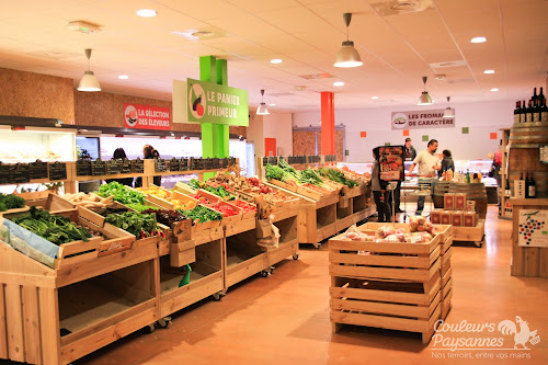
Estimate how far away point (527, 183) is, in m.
5.988
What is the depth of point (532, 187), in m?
5.949
